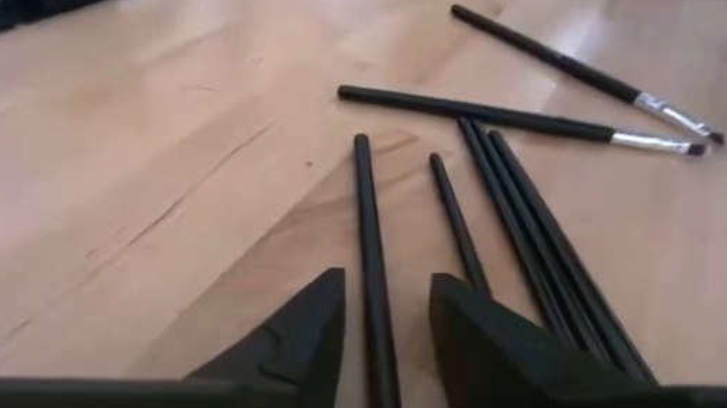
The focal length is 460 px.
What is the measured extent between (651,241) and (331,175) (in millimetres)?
113

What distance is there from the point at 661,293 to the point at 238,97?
0.550 feet

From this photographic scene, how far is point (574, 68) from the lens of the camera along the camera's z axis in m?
0.239

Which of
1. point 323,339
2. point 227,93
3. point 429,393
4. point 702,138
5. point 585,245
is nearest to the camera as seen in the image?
point 323,339

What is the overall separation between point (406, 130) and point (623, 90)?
0.120 m

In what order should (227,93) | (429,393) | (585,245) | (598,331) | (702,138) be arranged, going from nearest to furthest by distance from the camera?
(429,393), (598,331), (585,245), (227,93), (702,138)

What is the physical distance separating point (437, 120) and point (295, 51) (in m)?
0.080

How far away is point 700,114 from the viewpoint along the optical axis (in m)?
0.228

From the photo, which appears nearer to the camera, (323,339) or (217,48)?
(323,339)

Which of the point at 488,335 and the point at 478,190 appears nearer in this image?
the point at 488,335

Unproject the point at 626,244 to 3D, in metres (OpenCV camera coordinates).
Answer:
(0.089, 0.014, 0.156)

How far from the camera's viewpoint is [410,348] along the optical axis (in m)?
0.113

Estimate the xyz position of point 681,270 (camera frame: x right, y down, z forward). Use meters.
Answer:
(0.104, 0.022, 0.151)

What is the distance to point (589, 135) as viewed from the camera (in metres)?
0.198

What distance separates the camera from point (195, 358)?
10.2cm

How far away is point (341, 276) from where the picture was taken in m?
0.100

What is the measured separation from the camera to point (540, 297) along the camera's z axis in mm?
132

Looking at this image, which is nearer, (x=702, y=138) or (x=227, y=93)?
(x=227, y=93)

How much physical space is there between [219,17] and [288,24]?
36 millimetres

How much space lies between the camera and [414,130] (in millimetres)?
189

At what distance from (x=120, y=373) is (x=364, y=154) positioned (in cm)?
10.4

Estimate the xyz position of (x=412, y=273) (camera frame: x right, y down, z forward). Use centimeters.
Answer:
(1.4, 2.0, 13.2)

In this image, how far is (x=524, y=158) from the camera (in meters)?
0.184
